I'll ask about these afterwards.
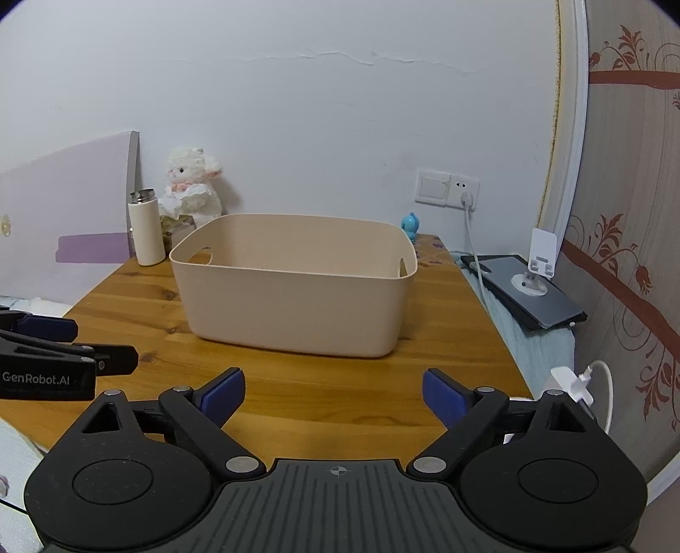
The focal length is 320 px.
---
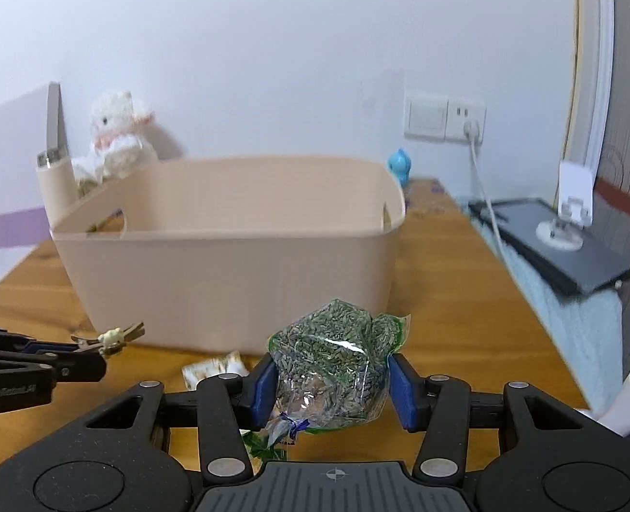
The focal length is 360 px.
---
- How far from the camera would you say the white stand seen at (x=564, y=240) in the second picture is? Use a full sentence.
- The white stand seen at (x=564, y=240) in the second picture has a depth from the camera of 53.9cm.
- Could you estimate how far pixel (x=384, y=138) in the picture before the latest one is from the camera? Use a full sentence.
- The estimated depth of pixel (x=384, y=138) in the picture before the latest one from the camera is 70.7cm.
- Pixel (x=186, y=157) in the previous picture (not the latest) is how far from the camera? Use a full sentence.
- Pixel (x=186, y=157) in the previous picture (not the latest) is at a depth of 64.5cm.
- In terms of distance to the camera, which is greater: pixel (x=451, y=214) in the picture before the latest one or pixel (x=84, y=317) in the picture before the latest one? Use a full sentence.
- Comparing pixel (x=451, y=214) in the picture before the latest one with pixel (x=84, y=317) in the picture before the latest one, the object at greater depth is pixel (x=451, y=214) in the picture before the latest one.
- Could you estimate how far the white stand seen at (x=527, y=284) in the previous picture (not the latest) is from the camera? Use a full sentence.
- Relative to the camera, the white stand seen at (x=527, y=284) in the previous picture (not the latest) sits at a depth of 66.8cm.
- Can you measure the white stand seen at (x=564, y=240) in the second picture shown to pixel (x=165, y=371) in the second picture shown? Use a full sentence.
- A string stretched from the white stand seen at (x=564, y=240) in the second picture shown to pixel (x=165, y=371) in the second picture shown would measure 64.9cm.
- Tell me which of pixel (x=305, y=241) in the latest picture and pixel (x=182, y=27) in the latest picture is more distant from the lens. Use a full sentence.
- In terms of distance to the camera, between pixel (x=305, y=241) in the latest picture and pixel (x=182, y=27) in the latest picture the larger belongs to pixel (x=182, y=27) in the latest picture.
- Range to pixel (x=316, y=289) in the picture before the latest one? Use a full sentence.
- Pixel (x=316, y=289) in the picture before the latest one lies at roughly 31.8cm from the camera.
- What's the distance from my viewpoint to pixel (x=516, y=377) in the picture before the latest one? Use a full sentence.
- The z-distance from the camera to pixel (x=516, y=377) in the picture before the latest one is 36.2cm.
